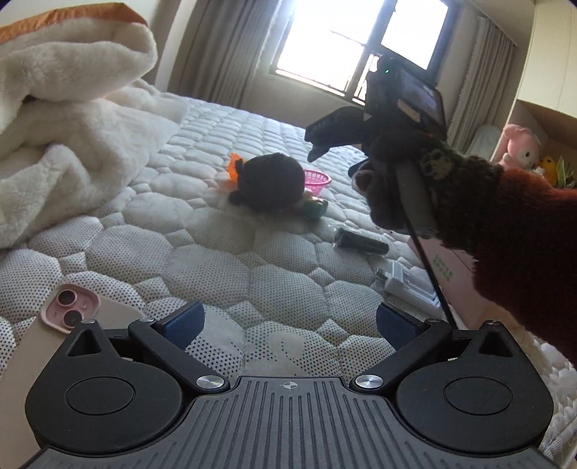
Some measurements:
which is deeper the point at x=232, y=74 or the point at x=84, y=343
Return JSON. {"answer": "point at x=232, y=74"}
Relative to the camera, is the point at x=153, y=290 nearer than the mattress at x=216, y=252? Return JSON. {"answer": true}
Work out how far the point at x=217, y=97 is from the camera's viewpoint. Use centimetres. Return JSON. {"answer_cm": 170.7}
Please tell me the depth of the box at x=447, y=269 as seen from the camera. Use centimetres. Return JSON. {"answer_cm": 32.4}
